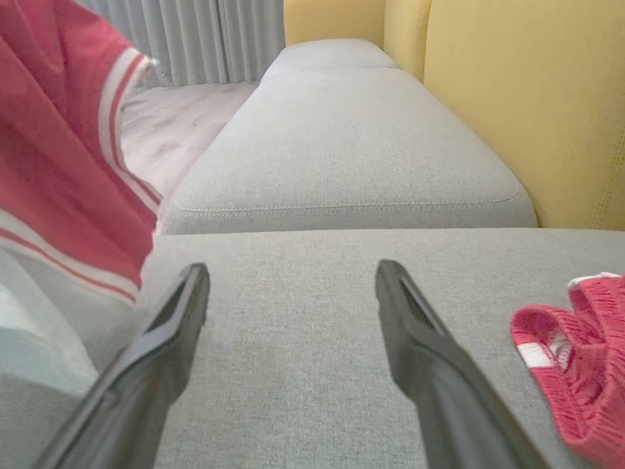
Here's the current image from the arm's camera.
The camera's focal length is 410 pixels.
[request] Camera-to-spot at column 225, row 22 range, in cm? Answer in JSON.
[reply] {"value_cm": 337.9}
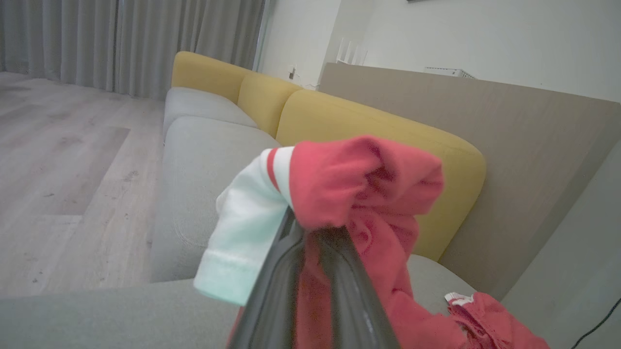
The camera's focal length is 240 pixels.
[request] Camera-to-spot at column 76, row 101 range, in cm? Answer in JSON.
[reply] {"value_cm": 201.3}
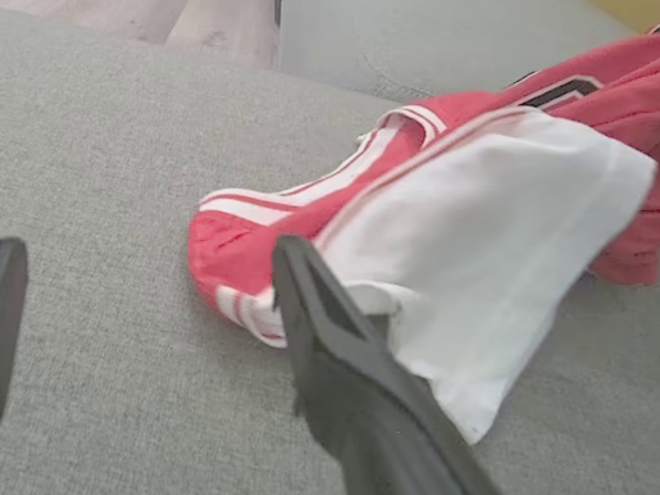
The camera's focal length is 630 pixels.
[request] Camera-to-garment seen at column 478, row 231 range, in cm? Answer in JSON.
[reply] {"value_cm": 25.3}
